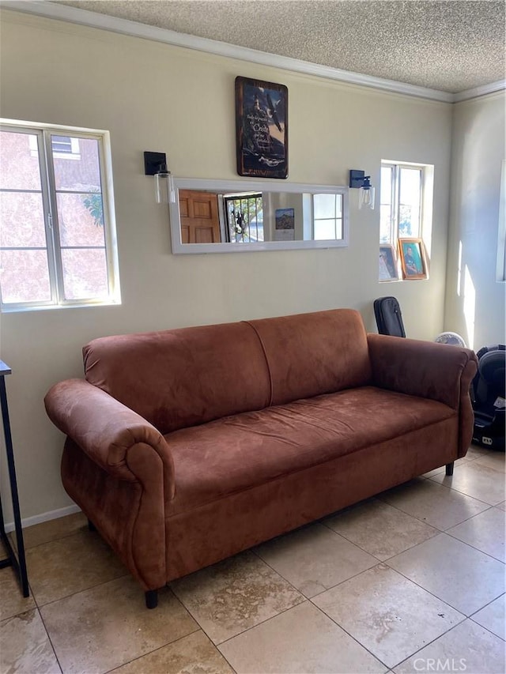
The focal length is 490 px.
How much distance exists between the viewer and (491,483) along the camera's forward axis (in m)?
2.78

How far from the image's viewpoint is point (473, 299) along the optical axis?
396 centimetres

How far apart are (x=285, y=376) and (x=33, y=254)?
1.48m

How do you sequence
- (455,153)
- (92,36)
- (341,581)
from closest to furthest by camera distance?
(341,581)
(92,36)
(455,153)

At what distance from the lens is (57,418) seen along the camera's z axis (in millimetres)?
2051

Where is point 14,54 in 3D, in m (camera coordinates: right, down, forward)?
(-1.08, -1.28, 2.20)

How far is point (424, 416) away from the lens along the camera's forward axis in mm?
2619

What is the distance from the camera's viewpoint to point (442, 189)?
4.02m

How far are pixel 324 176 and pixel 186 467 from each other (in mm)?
2237

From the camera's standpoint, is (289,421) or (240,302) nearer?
(289,421)

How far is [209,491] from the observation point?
6.18 feet

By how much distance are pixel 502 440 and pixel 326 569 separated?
1714 millimetres

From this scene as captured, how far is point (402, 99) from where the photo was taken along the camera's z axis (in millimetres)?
3645

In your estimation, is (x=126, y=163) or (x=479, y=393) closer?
(x=126, y=163)

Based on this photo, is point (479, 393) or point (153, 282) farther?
point (479, 393)

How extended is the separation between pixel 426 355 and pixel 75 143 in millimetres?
2246

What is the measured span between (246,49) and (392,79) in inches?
47.9

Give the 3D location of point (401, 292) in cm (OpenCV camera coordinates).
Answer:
(118, -35, 388)

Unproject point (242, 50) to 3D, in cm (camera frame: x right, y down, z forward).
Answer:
(-6, -165, 279)

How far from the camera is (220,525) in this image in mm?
1931

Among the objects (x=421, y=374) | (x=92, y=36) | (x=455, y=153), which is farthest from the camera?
(x=455, y=153)

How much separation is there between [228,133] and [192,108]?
0.25m

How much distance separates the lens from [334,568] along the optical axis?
2.08 meters
